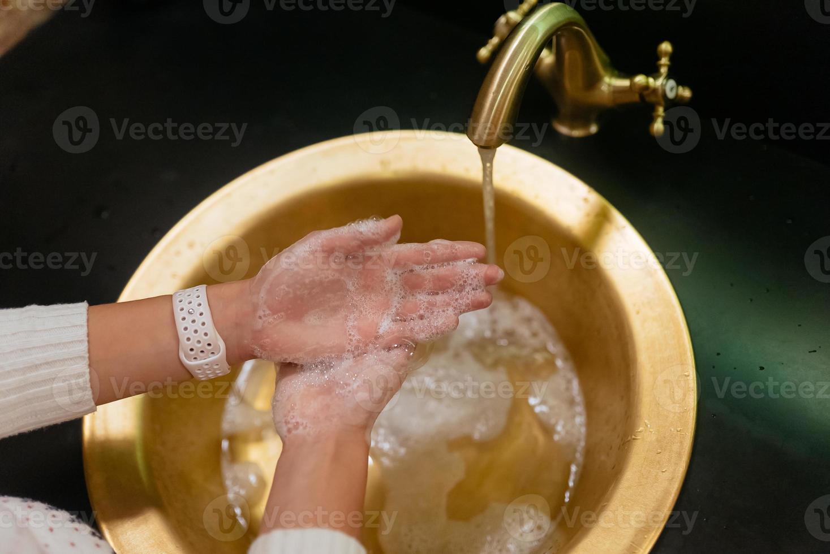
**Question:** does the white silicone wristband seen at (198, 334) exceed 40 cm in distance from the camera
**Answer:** Yes

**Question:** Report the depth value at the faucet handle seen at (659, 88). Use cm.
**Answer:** Approximately 51.4 cm

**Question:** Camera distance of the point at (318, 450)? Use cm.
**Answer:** Approximately 50.5 cm

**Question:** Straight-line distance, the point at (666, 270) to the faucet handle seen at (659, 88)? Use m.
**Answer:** Approximately 0.121 m

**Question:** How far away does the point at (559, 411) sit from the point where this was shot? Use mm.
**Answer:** Approximately 590 mm

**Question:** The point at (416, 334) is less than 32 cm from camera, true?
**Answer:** No

